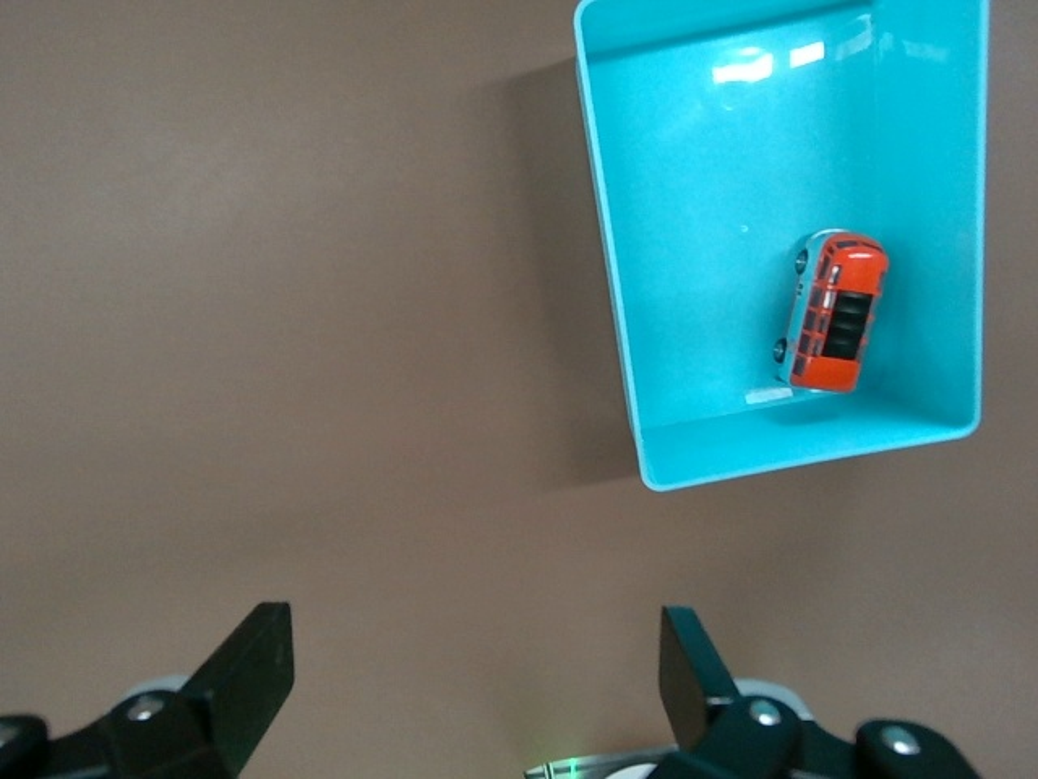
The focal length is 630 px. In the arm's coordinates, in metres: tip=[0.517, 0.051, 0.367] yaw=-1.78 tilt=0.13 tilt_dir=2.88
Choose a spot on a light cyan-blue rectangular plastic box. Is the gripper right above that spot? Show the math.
Light cyan-blue rectangular plastic box: at (754, 125)
Spot straight below the gripper: (507, 356)
Gap right in the picture: about 0.191 m
Gap up in the picture: about 0.178 m
Picture right, in the arm's axes = (cos(yaw), sin(yaw)) = (cos(-1.78), sin(-1.78)) = (-0.208, -0.978)
Picture up, in the arm's axes = (-sin(yaw), cos(yaw)) = (0.978, -0.208)
Move = gap right * picture right + gap up * picture up = 0.191 * (-0.208, -0.978) + 0.178 * (0.978, -0.208) = (0.134, -0.224) m
Goal = tip + move = (0.517, 0.051) + (0.134, -0.224) = (0.651, -0.173) m
Distance to move = sqrt(0.134^2 + (-0.224)^2) = 0.261 m
Lined up (within 0.02 m)? 0.261 >= 0.02, so no
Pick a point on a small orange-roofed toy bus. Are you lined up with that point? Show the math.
Small orange-roofed toy bus: at (840, 266)
Spot straight below the gripper: (507, 356)
Gap right in the picture: about 0.245 m
Gap up in the picture: about 0.074 m
Picture right, in the arm's axes = (cos(yaw), sin(yaw)) = (cos(-1.78), sin(-1.78)) = (-0.208, -0.978)
Picture up, in the arm's axes = (-sin(yaw), cos(yaw)) = (0.978, -0.208)
Move = gap right * picture right + gap up * picture up = 0.245 * (-0.208, -0.978) + 0.074 * (0.978, -0.208) = (0.021, -0.255) m
Goal = tip + move = (0.517, 0.051) + (0.021, -0.255) = (0.538, -0.204) m
Distance to move = sqrt(0.021^2 + (-0.255)^2) = 0.256 m
Lined up (within 0.02 m)? 0.256 >= 0.02, so no
